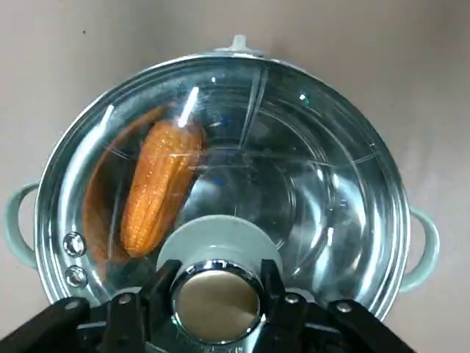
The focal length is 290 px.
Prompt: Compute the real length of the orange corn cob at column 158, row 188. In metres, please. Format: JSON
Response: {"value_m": 0.110}

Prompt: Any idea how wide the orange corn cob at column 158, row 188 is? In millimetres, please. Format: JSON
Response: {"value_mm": 46}

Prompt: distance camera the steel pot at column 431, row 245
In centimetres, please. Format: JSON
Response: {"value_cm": 21.7}

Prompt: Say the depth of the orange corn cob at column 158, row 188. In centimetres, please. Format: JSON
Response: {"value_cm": 22.8}

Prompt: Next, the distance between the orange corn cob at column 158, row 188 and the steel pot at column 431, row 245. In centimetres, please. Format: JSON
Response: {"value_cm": 21.7}

